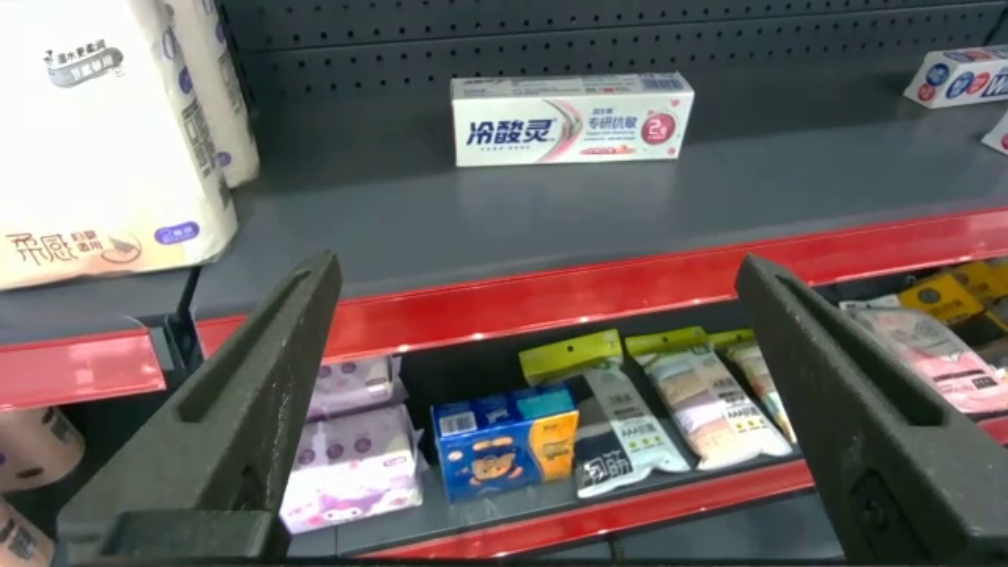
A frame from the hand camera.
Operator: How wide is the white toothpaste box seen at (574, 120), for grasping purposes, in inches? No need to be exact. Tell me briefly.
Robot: The physical width of the white toothpaste box seen at (574, 120) comes out to 3 in.
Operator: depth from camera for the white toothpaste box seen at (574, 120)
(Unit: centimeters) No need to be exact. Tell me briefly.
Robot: Looking through the camera, the white toothpaste box seen at (574, 120) is about 41 cm away.
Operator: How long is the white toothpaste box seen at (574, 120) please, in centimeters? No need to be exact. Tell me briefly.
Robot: The actual length of the white toothpaste box seen at (574, 120) is close to 19 cm.
